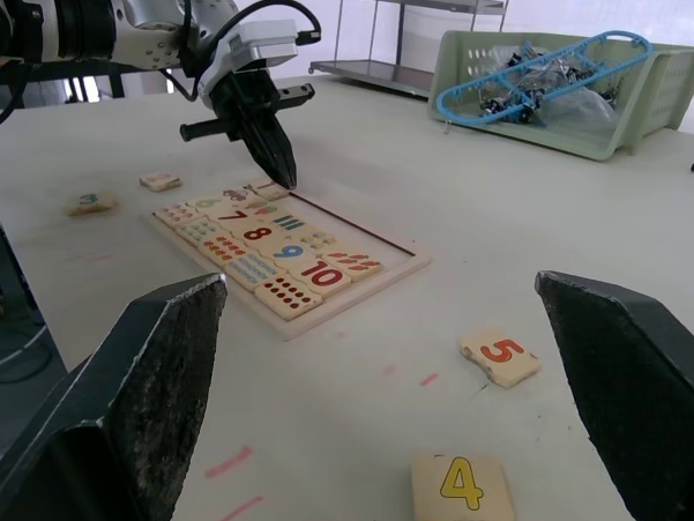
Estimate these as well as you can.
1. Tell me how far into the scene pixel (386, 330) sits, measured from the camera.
Roughly 25.9cm
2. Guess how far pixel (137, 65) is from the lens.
Roughly 39.7cm
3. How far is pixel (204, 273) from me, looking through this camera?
Roughly 30.2cm
